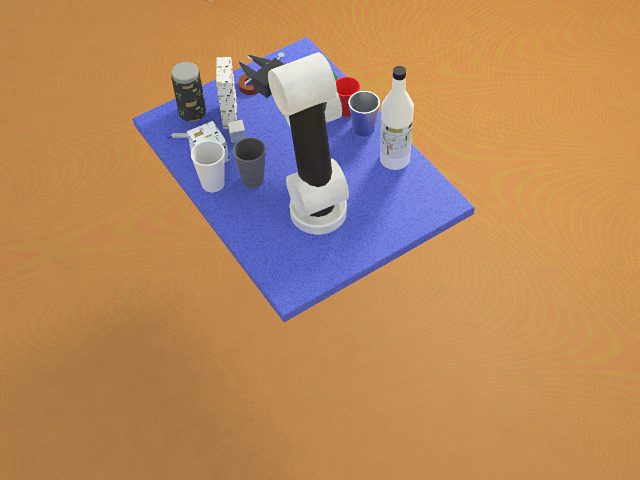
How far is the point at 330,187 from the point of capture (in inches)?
88.82

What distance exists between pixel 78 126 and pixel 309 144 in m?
1.704

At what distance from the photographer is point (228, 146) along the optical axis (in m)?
2.513

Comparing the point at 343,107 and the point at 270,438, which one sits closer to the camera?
the point at 343,107

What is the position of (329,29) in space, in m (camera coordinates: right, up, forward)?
(0.038, 0.833, 3.893)

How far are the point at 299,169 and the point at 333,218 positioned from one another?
161mm

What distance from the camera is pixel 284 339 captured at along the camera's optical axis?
3049 mm

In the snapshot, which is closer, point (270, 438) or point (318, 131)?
point (318, 131)

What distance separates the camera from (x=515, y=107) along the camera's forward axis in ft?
11.854

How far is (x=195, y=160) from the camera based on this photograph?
2.376 m

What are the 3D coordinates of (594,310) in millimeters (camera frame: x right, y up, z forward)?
(860, -221, 3082)

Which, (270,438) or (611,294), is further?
(611,294)

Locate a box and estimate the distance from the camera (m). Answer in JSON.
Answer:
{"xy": [226, 90], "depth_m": 2.438}

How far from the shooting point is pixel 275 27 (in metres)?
3.909

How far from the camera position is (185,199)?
3.394 meters

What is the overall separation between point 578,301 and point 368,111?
104.4 cm

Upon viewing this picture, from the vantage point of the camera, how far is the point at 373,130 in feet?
8.269

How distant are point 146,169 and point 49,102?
0.526 metres
